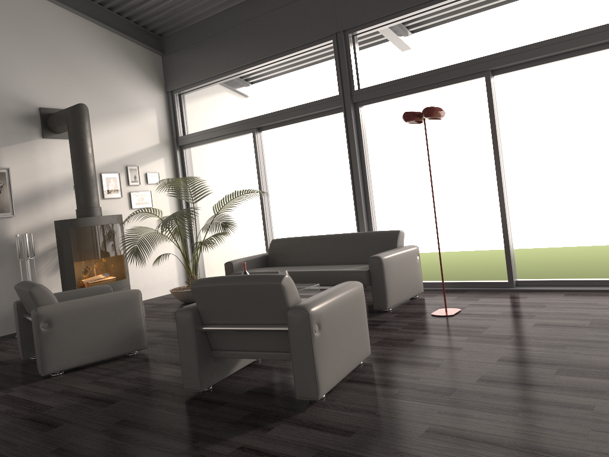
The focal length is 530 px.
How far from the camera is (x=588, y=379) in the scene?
2.77m

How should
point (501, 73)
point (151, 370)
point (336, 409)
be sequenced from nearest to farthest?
point (336, 409) → point (151, 370) → point (501, 73)

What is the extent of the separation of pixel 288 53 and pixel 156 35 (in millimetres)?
2516

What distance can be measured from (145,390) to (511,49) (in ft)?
14.5

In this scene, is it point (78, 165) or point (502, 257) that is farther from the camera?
point (502, 257)

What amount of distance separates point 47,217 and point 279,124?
3161 millimetres

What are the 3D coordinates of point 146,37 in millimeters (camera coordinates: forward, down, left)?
(7957, -2570, 2384)

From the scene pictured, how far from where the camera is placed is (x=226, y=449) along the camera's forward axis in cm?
244

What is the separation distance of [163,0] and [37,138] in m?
2.51

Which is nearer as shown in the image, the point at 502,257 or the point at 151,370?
the point at 151,370

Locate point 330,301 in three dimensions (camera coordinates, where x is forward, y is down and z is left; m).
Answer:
(3.06, 0.54, -0.15)

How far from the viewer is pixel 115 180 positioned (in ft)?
24.0

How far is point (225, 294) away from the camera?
10.1 feet

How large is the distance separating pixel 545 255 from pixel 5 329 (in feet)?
22.9

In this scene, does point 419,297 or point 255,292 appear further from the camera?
point 419,297

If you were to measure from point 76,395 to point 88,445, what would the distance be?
0.95 meters

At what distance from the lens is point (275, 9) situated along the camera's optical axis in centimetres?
676

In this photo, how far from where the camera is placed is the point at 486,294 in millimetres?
5203

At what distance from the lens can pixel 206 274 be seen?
850 centimetres

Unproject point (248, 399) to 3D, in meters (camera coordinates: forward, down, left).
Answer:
(3.05, 1.11, 0.32)

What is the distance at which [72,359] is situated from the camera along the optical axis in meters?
4.08

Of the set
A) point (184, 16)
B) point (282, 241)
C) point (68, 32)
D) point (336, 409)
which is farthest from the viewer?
point (184, 16)

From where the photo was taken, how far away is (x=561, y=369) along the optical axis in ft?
9.72
